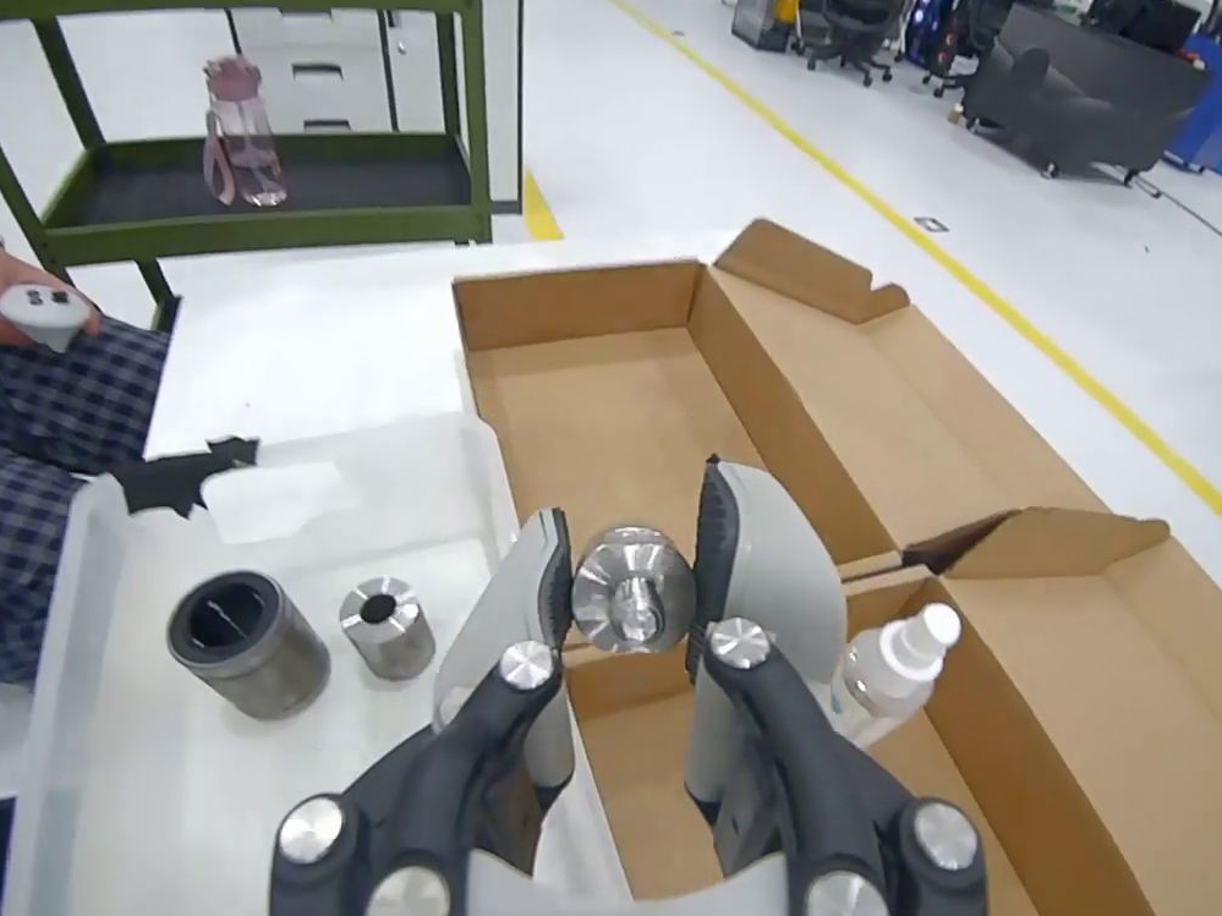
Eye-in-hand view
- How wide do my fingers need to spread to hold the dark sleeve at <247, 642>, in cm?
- 5.3 centimetres
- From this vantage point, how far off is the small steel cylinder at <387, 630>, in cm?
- 29.4 centimetres
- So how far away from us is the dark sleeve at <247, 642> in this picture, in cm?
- 26.1 centimetres
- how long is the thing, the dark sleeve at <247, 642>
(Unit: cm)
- 8.2 centimetres
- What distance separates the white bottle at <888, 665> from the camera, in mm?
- 235 millimetres
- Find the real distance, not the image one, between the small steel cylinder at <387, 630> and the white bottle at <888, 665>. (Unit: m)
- 0.237 metres
